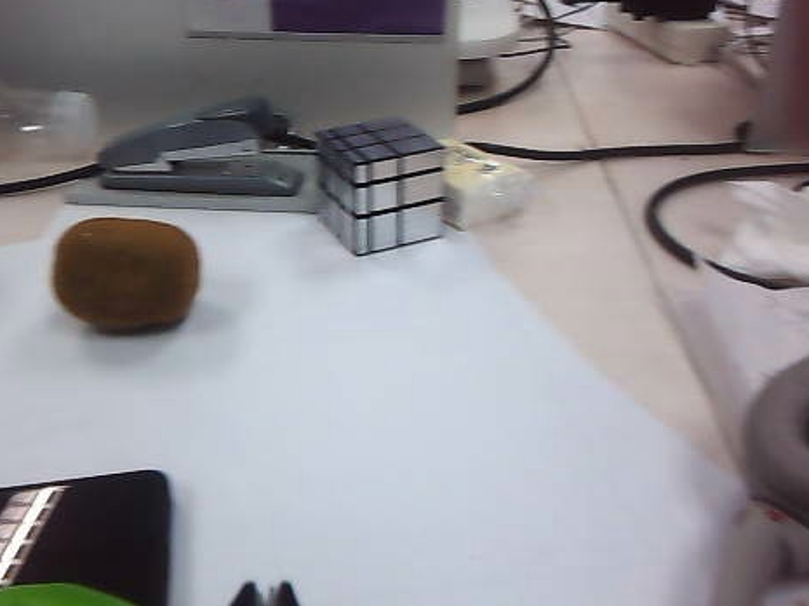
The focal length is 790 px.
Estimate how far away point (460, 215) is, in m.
0.47
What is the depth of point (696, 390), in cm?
34.3
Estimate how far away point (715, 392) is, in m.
0.34
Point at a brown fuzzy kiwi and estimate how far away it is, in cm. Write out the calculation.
Pixel: (124, 276)
Endpoints: (51, 276), (199, 276)
Size in pixels = 199 − 51 = 148 px
True size ≈ 6.9 cm
Distance from the camera = focal length × true size ÷ size in pixels = 790 × 6.9 ÷ 148 = 36.8 cm
